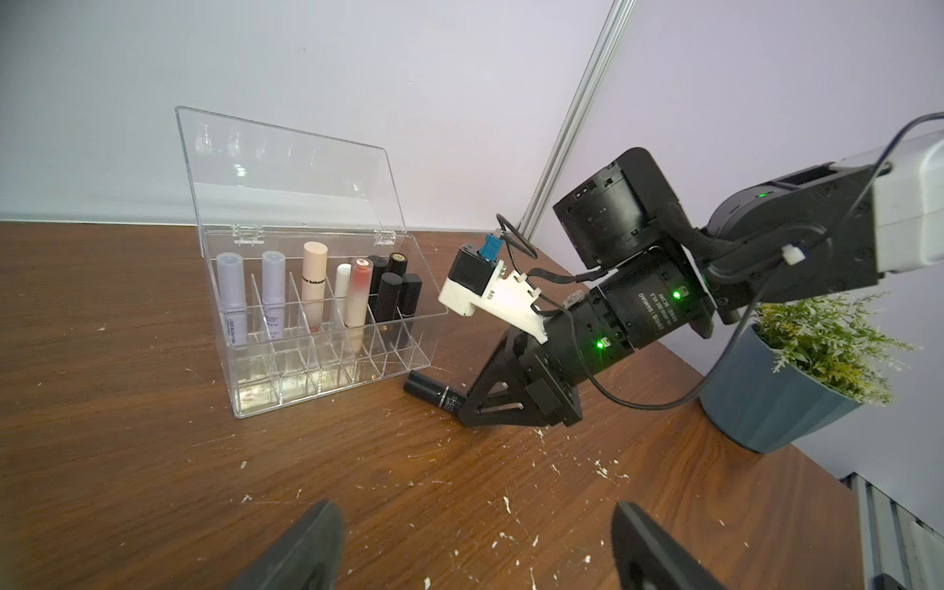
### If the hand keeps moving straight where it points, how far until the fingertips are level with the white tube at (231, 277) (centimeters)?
around 18.3 cm

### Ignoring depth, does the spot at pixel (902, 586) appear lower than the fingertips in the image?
yes

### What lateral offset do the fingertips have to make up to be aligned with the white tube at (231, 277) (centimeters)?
left by 18.8 cm

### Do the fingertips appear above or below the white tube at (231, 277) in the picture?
below

